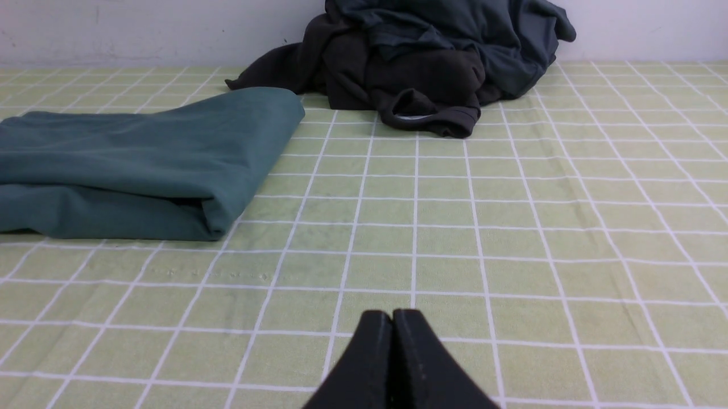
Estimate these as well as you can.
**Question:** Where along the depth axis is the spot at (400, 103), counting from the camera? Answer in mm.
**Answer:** About 559 millimetres.

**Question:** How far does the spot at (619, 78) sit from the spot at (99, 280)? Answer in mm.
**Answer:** About 631 millimetres.

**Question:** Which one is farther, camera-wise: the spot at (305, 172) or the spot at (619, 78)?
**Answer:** The spot at (619, 78).

